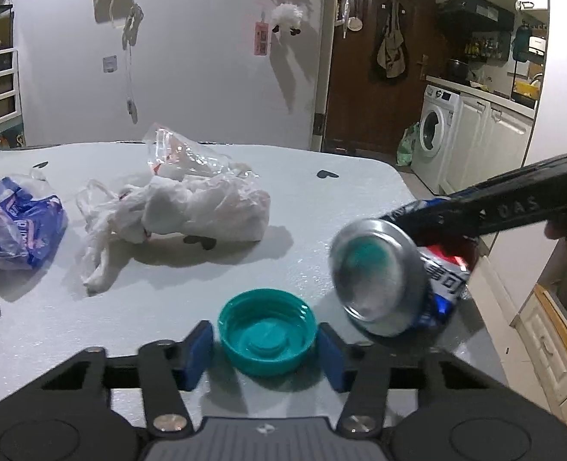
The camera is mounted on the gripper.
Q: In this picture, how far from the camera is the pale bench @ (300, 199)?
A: Close to 31.5 cm.
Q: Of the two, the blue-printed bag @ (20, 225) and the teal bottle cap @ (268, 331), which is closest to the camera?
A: The teal bottle cap is nearer the lens.
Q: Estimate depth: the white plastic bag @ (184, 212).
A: It's roughly 21.2 cm from the lens.
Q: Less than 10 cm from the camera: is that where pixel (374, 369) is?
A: Yes
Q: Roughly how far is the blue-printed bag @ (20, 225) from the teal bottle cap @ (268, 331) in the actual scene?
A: Around 21.5 cm.
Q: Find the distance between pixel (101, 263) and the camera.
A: Pixel (101, 263) sits about 19.0 cm away.
